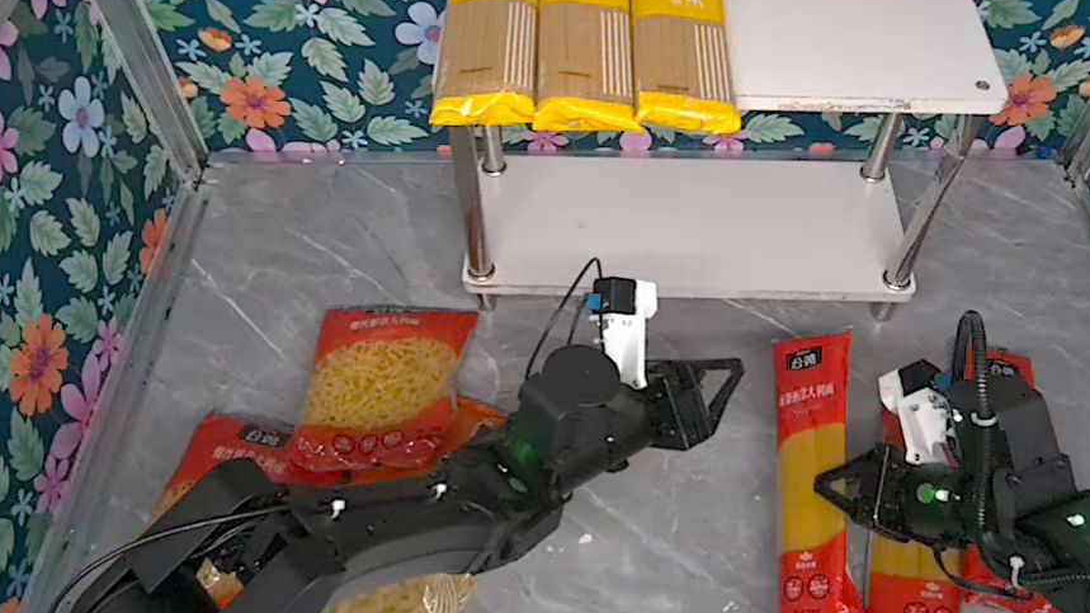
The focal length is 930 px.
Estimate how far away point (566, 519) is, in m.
0.93
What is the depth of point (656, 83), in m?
0.77
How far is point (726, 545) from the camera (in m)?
0.91
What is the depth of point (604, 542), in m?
0.91
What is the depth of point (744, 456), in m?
0.97
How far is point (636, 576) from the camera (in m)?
0.89
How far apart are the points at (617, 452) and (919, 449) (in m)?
0.25
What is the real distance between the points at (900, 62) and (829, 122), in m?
0.40
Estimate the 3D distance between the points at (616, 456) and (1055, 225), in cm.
73.7
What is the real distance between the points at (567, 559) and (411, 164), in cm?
57.8
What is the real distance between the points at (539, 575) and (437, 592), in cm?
10.9
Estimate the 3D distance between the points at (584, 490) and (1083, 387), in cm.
55.5
